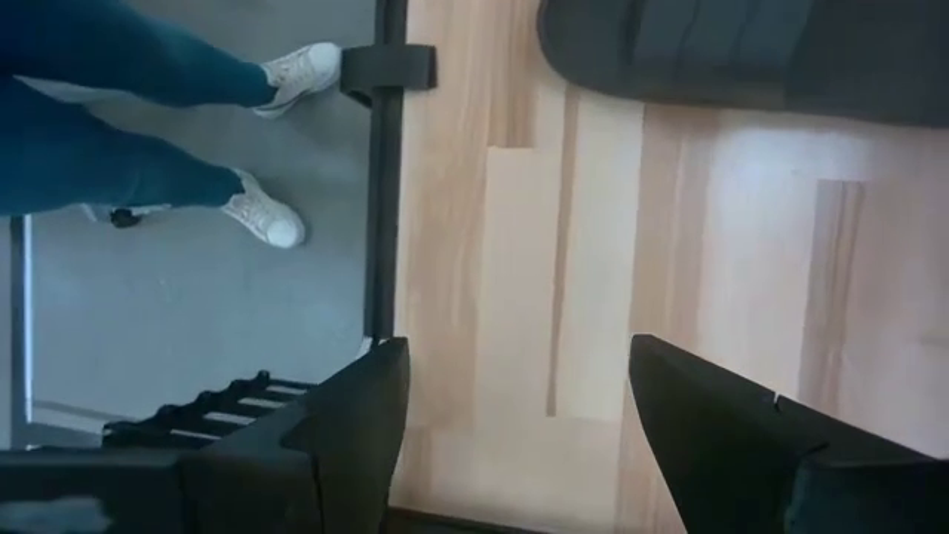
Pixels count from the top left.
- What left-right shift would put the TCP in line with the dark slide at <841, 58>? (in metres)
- right: 0.159 m
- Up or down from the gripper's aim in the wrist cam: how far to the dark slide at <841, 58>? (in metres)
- up: 0.069 m
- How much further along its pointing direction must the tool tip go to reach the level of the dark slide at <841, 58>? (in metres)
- ~0.150 m
